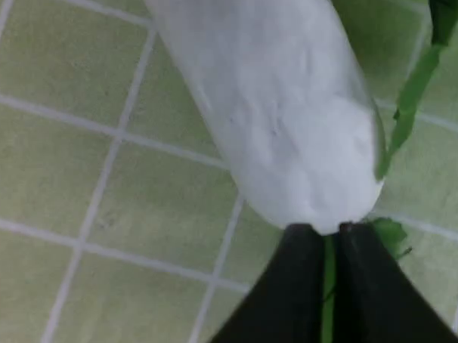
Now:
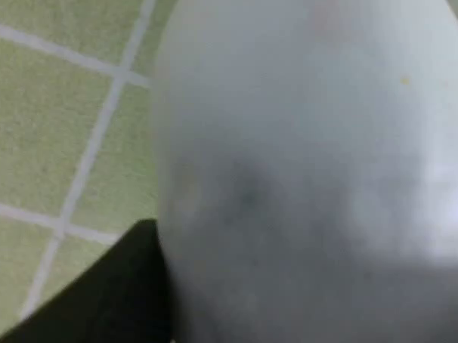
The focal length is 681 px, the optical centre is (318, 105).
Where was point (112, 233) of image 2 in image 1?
[156, 139]
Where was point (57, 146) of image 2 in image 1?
[112, 77]
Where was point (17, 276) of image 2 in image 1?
[88, 170]
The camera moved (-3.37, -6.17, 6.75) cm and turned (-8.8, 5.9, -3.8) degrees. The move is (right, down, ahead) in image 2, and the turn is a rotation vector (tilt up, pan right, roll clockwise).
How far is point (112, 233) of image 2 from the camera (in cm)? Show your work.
In image 1: (156, 139)
Lens distortion: small
Corrected for the turn = (156, 139) rotated by (8.8, -5.9, 3.8) degrees = (80, 20)
Shift in y = 20 - 233 = -213 px
Pixels from centre = 20 - 105 = -85 px
Depth = (focal length * move down - pixels from centre * move ahead) / shift = (681 * (-6.17) - (-85) * 6.75) / (-213) = (-4201.77 - (-573.75)) / (-213) = -3628.02 / (-213) = 17.0 cm
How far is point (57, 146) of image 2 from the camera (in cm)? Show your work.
In image 1: (112, 77)
Lens distortion: small
Corrected for the turn = (112, 77) rotated by (8.8, -5.9, 3.8) degrees = (34, -49)
Shift in y = -49 - 146 = -195 px
Pixels from centre = -49 - 105 = -154 px
Depth = (focal length * move down - pixels from centre * move ahead) / shift = (681 * (-6.17) - (-154) * 6.75) / (-195) = (-4201.77 - (-1039.5)) / (-195) = -3162.27 / (-195) = 16.2 cm
